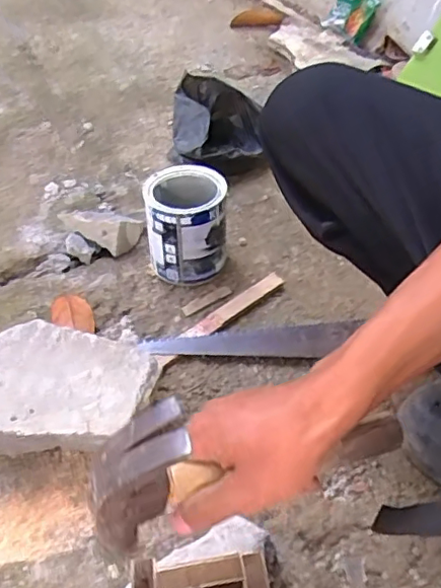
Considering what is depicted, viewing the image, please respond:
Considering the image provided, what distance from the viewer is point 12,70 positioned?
121.7cm

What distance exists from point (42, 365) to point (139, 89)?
75.4cm

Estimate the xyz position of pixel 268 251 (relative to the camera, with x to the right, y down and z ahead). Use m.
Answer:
(0.070, -0.064, 0.861)

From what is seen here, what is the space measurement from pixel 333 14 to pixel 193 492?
4.320ft

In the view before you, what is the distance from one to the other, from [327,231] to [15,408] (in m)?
0.35

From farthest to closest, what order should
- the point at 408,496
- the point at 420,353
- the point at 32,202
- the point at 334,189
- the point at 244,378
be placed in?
the point at 32,202
the point at 244,378
the point at 408,496
the point at 334,189
the point at 420,353

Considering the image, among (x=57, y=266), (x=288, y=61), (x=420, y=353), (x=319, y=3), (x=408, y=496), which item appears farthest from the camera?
(x=319, y=3)

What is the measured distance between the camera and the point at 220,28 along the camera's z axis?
1399mm

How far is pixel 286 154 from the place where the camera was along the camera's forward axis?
19.90 inches

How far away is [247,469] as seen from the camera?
0.36 metres

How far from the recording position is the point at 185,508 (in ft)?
1.24

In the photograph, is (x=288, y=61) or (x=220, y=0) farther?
(x=220, y=0)

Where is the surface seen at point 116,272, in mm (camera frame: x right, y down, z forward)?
(-150, -33, 821)

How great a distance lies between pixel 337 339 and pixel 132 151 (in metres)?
0.53

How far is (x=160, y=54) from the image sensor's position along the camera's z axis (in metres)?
1.29

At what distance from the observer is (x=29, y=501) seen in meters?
0.60

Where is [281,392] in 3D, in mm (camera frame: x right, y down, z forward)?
(38, 62, 383)

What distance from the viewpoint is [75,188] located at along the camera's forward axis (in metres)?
0.95

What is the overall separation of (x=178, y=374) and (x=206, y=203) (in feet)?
0.70

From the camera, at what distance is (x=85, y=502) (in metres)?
0.60

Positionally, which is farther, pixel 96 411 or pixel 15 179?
pixel 15 179

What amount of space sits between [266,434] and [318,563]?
0.29m
